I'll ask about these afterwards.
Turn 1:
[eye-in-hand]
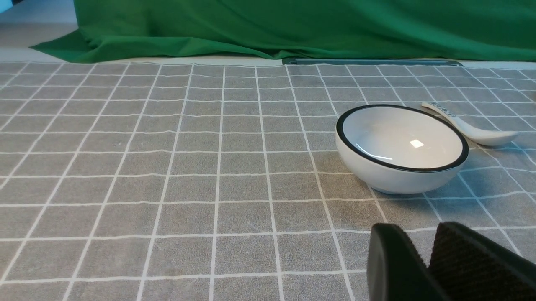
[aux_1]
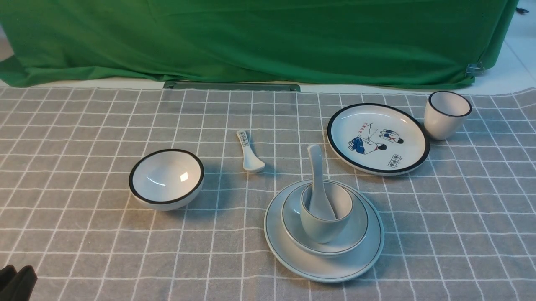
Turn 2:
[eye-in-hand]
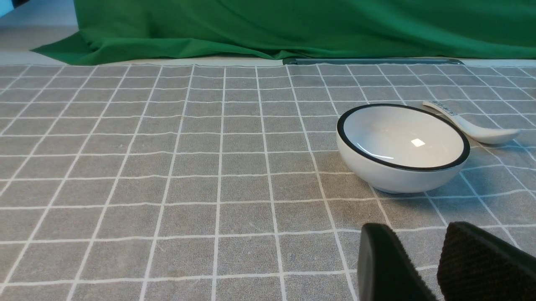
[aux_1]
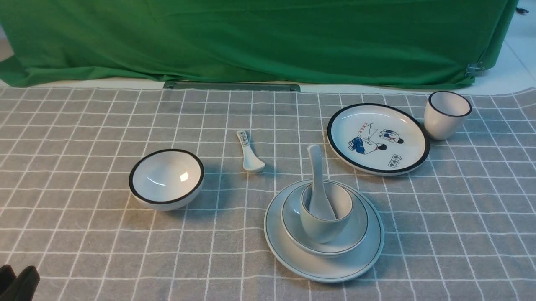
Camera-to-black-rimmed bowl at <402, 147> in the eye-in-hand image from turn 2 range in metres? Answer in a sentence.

The depth is 0.367 m.

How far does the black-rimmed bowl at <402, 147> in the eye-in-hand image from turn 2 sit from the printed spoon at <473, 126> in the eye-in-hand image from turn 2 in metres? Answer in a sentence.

I get 0.136 m.

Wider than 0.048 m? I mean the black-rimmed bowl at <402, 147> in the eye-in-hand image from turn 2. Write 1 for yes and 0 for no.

1

